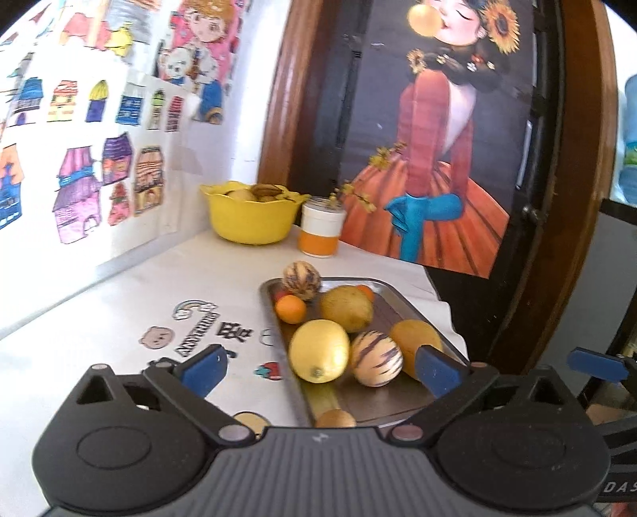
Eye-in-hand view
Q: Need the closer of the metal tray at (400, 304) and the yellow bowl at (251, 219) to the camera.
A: metal tray
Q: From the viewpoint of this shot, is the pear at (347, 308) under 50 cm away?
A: yes
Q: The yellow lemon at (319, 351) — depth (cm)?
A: 24.1
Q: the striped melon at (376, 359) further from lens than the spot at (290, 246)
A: no
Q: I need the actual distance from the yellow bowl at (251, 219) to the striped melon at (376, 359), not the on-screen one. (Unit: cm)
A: 35.5
